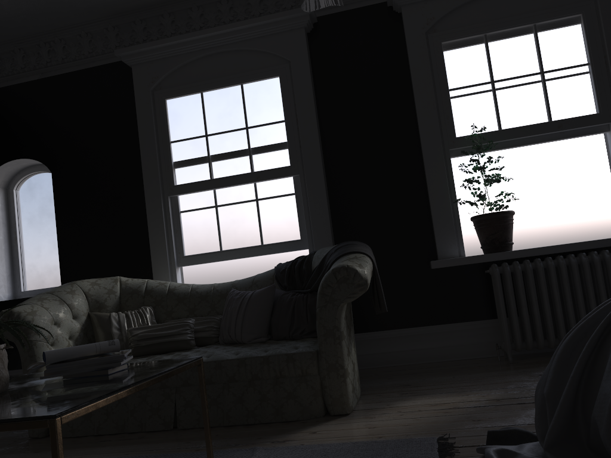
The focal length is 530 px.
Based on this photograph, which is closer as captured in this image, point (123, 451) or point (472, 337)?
point (123, 451)

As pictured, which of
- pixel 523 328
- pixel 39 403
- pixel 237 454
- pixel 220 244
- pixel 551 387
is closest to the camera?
pixel 39 403

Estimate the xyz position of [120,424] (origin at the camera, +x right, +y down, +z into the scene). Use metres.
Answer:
(-1.26, 1.26, 3.60)

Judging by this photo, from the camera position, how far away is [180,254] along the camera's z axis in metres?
5.34

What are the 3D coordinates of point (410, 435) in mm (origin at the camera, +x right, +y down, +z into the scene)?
(545, 1021, 2753)

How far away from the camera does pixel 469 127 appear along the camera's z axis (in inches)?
190

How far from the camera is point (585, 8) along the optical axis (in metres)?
4.66

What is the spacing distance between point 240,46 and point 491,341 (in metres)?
3.69

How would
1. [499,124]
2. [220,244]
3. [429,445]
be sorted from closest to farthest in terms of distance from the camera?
[429,445] → [499,124] → [220,244]

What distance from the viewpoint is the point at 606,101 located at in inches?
180

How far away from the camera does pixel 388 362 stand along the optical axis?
16.0ft

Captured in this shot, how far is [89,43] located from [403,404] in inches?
193

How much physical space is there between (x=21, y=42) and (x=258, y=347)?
453 cm

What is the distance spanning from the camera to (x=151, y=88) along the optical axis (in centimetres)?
543

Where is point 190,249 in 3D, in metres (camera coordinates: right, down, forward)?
(-1.16, 0.10, 5.35)

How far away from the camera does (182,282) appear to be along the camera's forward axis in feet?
18.7

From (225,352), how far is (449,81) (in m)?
3.15

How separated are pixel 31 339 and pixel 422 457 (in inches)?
114

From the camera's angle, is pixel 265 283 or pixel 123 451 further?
pixel 265 283

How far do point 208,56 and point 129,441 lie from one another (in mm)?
3723

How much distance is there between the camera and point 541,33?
15.6 ft

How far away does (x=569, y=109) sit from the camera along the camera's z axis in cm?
466
